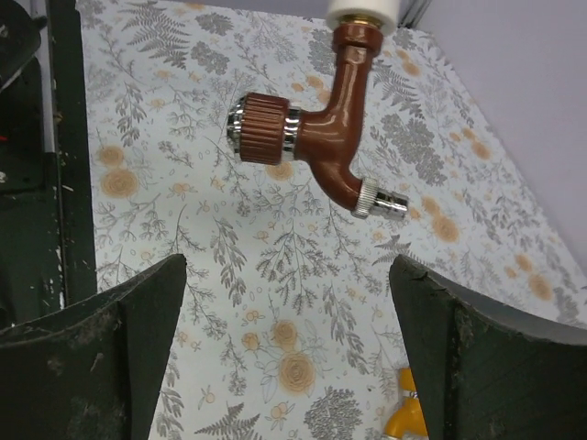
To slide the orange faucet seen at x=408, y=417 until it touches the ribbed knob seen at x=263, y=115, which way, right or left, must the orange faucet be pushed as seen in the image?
Left
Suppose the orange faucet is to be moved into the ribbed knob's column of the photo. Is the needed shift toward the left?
Yes
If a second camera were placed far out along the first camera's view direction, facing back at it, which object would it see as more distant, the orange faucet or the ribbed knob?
The ribbed knob
